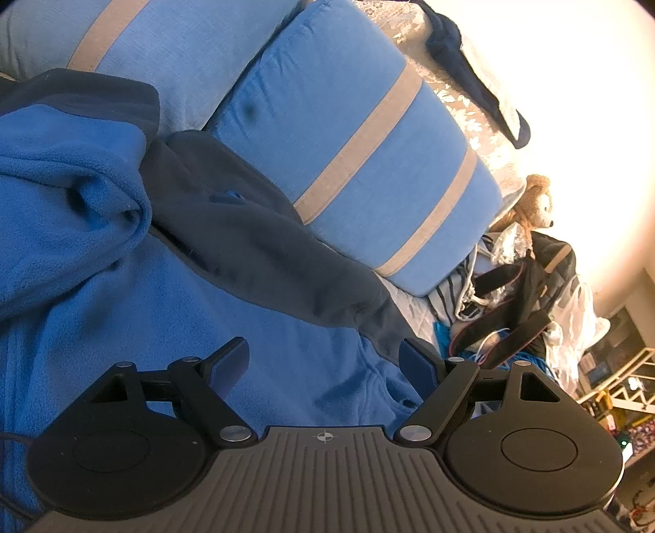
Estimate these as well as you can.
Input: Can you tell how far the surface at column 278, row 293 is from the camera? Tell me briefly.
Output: Estimated at 31.8 centimeters.
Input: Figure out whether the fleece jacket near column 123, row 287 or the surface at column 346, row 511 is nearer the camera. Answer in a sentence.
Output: It's the surface at column 346, row 511.
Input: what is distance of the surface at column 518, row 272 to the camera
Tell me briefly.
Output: 66.3 centimeters or so.
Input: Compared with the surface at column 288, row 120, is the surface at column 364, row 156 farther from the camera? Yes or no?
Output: Yes
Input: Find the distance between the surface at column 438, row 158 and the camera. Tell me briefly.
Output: Roughly 48.0 centimeters.
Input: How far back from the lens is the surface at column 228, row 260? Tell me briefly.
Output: Somewhere near 27.8 centimeters.
